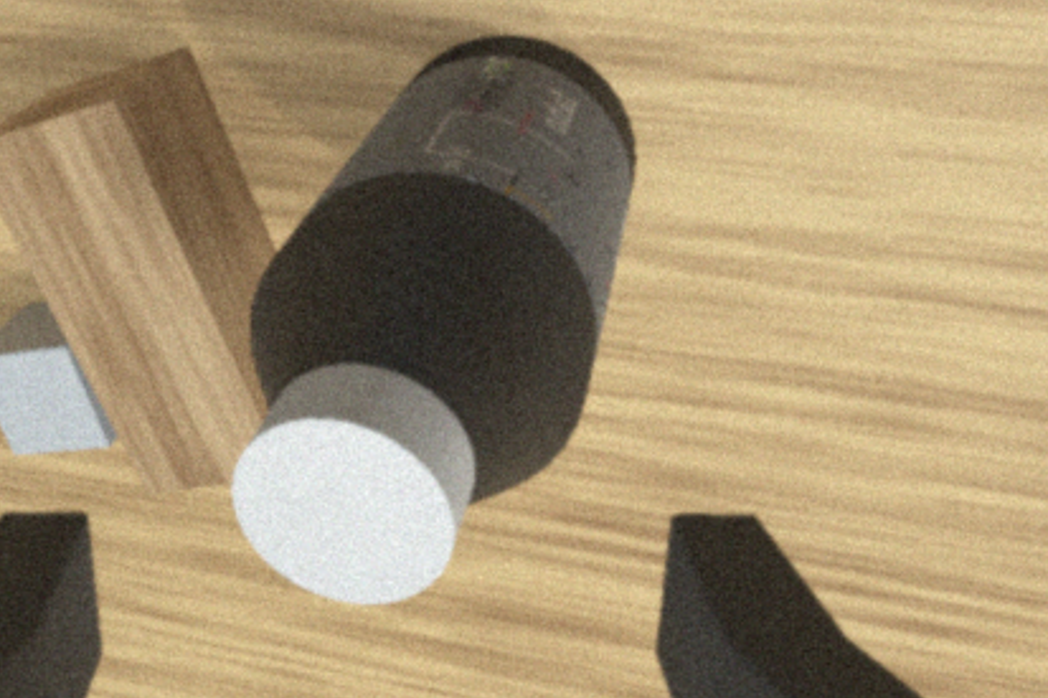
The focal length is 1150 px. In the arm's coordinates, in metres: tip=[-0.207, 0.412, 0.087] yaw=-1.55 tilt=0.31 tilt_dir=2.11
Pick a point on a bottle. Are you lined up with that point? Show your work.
Bottle: pixel (435, 318)
Where the gripper would land: (472, 351)
Gap right in the picture ≈ -0.005 m
Gap up in the picture ≈ 0.004 m
Picture right, in the arm's axes = (cos(yaw), sin(yaw)) = (cos(-1.55), sin(-1.55)) = (0.021, -1.000)
Picture up, in the arm's axes = (-sin(yaw), cos(yaw)) = (1.000, 0.021)
Move = gap right × picture right + gap up × picture up = -0.005 × (0.021, -1.000) + 0.004 × (1.000, 0.021) = (0.004, 0.005) m
Target = tip + move = (-0.207, 0.412) + (0.004, 0.005) = (-0.203, 0.417) m
Distance to move = √(0.004² + 0.005²) = 0.006 m
Lined up (within 0.02 m)? 0.006 < 0.02, so yes
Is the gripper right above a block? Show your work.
Block: pixel (143, 257)
Where the gripper would land: (472, 351)
Gap right in the picture ≈ -0.083 m
Gap up in the picture ≈ -0.030 m, after correcting for the viewing angle (in raw pixels, the point is above the landing spot)
Picture right, in the arm's axes = (cos(yaw), sin(yaw)) = (cos(-1.55), sin(-1.55)) = (0.021, -1.000)
Picture up, in the arm's axes = (-sin(yaw), cos(yaw)) = (1.000, 0.021)
Move = gap right × picture right + gap up × picture up = -0.083 × (0.021, -1.000) + (-0.030) × (1.000, 0.021) = (-0.032, 0.082) m
Target = tip + move = (-0.207, 0.412) + (-0.032, 0.082) = (-0.239, 0.494) m
Distance to move = √((-0.032)² + 0.082²) = 0.088 m
Lined up (within 0.02 m)? 0.088 ≥ 0.02, so no
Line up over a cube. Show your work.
Cube: pixel (39, 387)
Where the gripper would land: (472, 351)
Gap right in the picture ≈ -0.120 m
Gap up in the picture ≈ -0.075 m
Picture right, in the arm's axes = (cos(yaw), sin(yaw)) = (cos(-1.55), sin(-1.55)) = (0.021, -1.000)
Picture up, in the arm's axes = (-sin(yaw), cos(yaw)) = (1.000, 0.021)
Move = gap right × picture right + gap up × picture up = -0.120 × (0.021, -1.000) + (-0.075) × (1.000, 0.021) = (-0.078, 0.118) m
Target = tip + move = (-0.207, 0.412) + (-0.078, 0.118) = (-0.285, 0.530) m
Distance to move = √((-0.078)² + 0.118²) = 0.141 m
Lined up before the move (within 0.02 m)? 0.141 ≥ 0.02, so no
